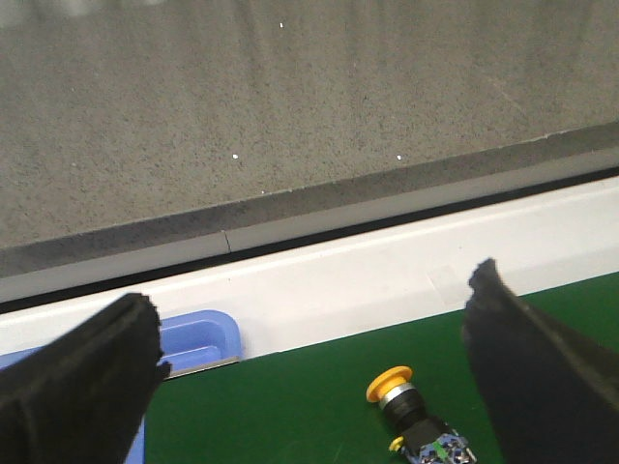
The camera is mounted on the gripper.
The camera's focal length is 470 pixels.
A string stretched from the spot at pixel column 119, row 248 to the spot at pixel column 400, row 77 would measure 433 millimeters.
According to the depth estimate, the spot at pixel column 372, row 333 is 398 millimeters from the camera.
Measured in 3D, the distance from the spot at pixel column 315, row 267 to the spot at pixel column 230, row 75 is 342 millimeters.
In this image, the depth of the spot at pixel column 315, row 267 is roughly 548 millimeters.
